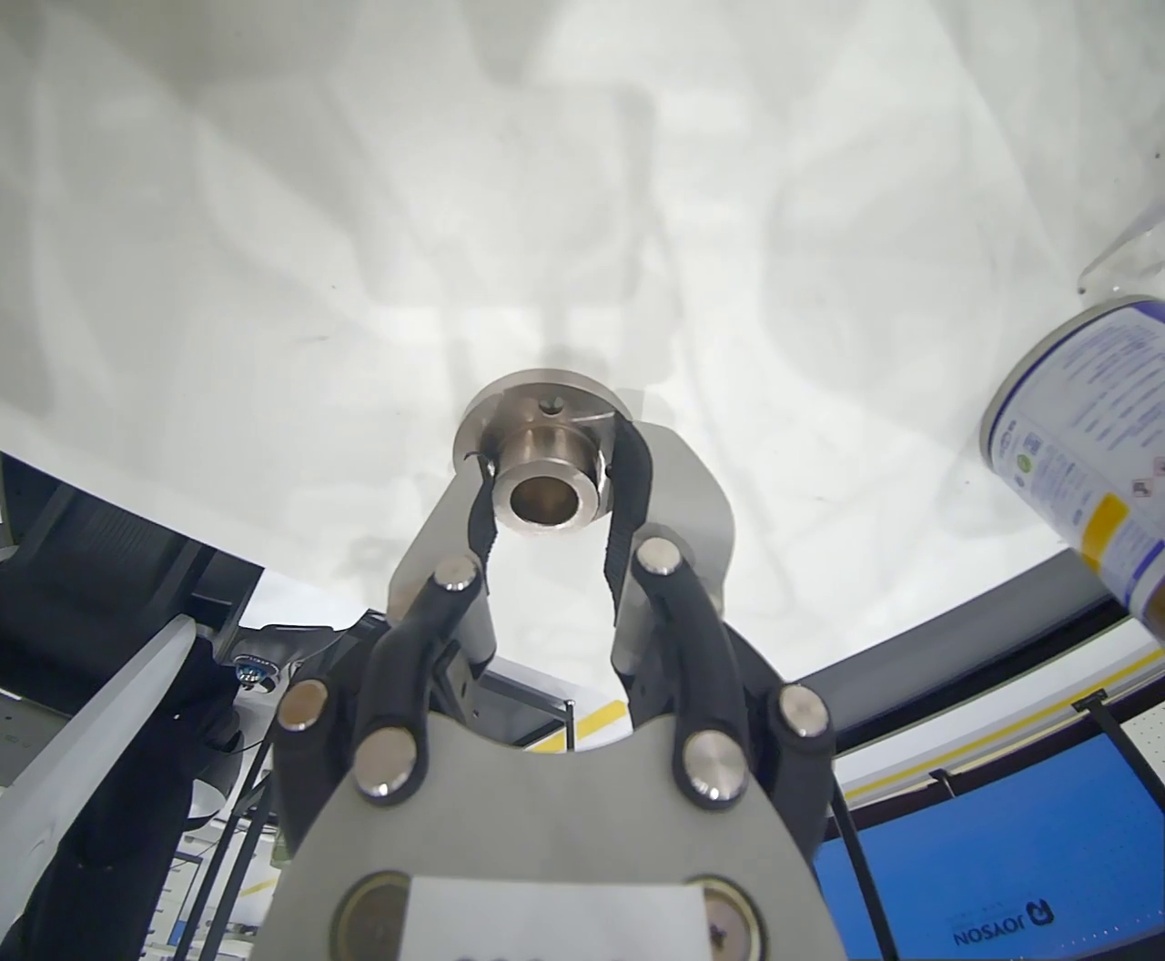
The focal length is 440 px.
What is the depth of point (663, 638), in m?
0.077
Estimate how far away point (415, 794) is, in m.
0.055
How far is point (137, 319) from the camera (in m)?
0.111
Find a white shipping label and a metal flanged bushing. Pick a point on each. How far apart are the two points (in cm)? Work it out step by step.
White shipping label: pixel (455, 919), depth ≈ 4.3 cm
Metal flanged bushing: pixel (543, 429), depth ≈ 11.9 cm
Gap in the image plane ≈ 5.8 cm
Depth gap = 11.9 − 4.3 = 7.6 cm
Total distance = √(gap in the image plane² + depth gap²) = √(5.8² + 7.6²) = 9.6 cm
